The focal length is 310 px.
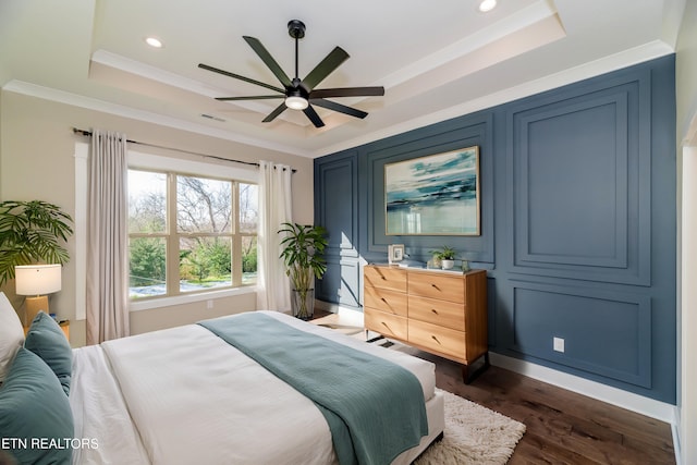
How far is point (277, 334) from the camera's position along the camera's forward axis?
90.1 inches

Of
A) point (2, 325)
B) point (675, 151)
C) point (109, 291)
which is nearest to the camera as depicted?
point (2, 325)

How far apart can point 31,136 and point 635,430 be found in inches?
216

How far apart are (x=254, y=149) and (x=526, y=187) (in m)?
3.53

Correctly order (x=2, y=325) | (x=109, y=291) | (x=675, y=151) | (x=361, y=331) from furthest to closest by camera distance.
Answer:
(x=361, y=331), (x=109, y=291), (x=675, y=151), (x=2, y=325)

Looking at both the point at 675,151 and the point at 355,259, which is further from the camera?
the point at 355,259

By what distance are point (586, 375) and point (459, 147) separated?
94.0 inches

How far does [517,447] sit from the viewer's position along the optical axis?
6.42 feet

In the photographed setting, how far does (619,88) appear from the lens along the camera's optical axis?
241 centimetres

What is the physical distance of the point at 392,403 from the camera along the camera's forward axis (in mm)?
1550

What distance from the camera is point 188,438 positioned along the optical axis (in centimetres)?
117

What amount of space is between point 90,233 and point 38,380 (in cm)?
258

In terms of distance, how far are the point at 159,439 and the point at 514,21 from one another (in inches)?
131

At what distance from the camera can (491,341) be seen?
3123 millimetres

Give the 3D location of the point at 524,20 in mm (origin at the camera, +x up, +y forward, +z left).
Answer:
(1603, 2340, -1328)

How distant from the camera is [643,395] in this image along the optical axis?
7.56 ft

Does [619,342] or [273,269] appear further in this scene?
[273,269]

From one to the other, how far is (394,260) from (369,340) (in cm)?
99

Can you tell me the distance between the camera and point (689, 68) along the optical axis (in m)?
1.70

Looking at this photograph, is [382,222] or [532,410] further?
[382,222]

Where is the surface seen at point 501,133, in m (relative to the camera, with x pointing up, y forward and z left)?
(0.98, 3.05, -1.51)

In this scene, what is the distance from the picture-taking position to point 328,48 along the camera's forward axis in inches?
107

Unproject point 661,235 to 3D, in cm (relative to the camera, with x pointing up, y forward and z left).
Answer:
(-2, 224, -226)
